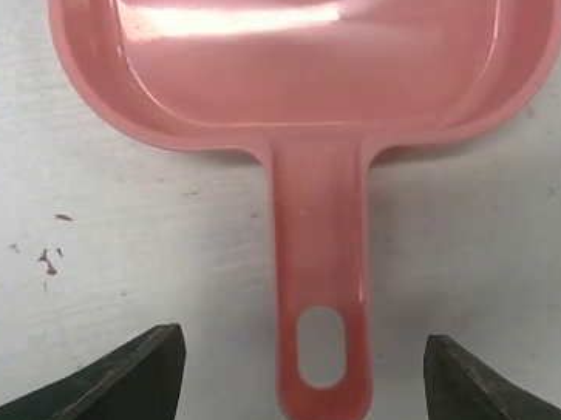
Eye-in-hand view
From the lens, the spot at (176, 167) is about 0.20 metres away.
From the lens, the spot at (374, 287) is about 0.20 metres away.
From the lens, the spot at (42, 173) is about 0.20 metres away.
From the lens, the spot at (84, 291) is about 0.21 metres away.
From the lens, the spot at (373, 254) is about 0.20 metres away.
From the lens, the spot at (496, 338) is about 0.20 metres away.
